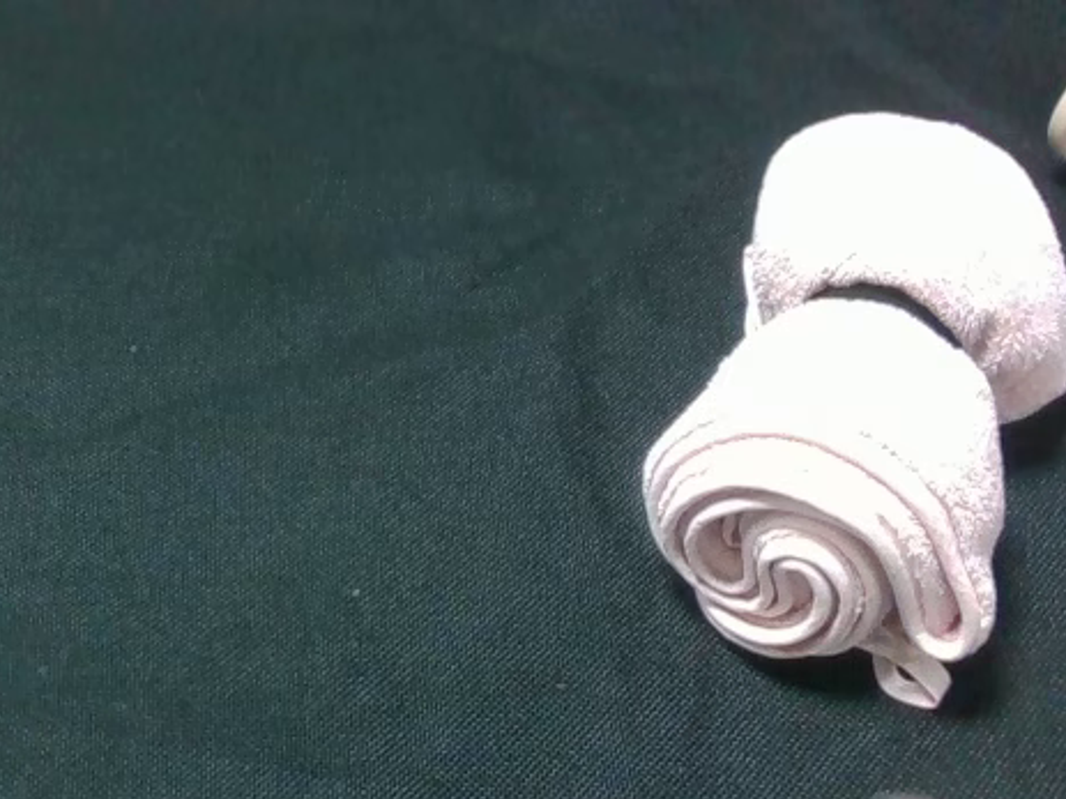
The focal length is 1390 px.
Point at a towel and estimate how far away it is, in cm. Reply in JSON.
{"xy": [832, 519], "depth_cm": 36.7}
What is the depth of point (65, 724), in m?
0.411
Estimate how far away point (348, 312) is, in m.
0.505
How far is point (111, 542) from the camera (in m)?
0.448
